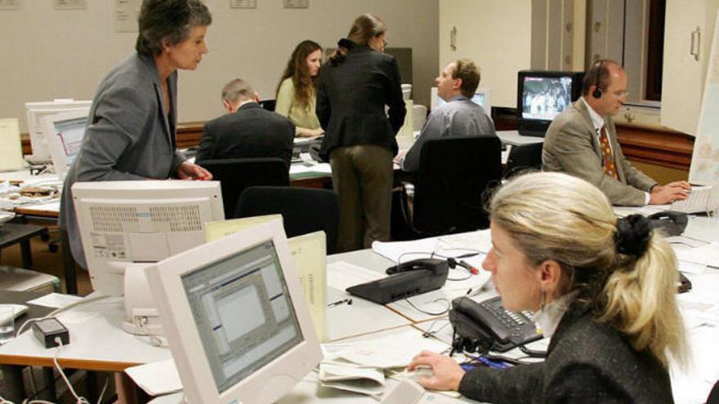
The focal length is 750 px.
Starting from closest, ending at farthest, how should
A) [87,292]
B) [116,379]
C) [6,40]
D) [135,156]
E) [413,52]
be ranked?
[116,379] → [135,156] → [87,292] → [6,40] → [413,52]

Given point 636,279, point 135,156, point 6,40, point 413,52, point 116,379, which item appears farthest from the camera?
point 413,52

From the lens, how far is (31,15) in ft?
20.4

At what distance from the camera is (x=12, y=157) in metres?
5.06

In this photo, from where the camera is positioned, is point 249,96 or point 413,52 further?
point 413,52

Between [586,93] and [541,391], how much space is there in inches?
91.4

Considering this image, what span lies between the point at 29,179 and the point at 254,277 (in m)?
3.68

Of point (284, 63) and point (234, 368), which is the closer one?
point (234, 368)

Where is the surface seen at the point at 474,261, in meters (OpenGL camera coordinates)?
(0.42, -0.22, -2.76)

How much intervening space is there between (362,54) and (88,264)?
2444mm

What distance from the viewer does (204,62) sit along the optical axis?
6734 mm

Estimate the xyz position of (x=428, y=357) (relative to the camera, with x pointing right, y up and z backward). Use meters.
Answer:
(0.17, -0.38, -1.82)

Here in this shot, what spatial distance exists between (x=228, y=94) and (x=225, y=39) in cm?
272

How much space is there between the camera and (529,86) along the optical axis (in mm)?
5723

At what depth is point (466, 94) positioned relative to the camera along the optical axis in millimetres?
4371

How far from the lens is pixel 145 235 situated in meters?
2.12

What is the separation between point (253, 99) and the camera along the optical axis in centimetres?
418

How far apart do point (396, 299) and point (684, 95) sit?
9.15ft

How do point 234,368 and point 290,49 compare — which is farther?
point 290,49

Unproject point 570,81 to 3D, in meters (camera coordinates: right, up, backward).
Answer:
(1.51, 0.87, -5.39)

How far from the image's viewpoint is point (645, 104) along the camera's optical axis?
18.4 feet

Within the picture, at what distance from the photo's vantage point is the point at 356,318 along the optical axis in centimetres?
226

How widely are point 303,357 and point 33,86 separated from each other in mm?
5465
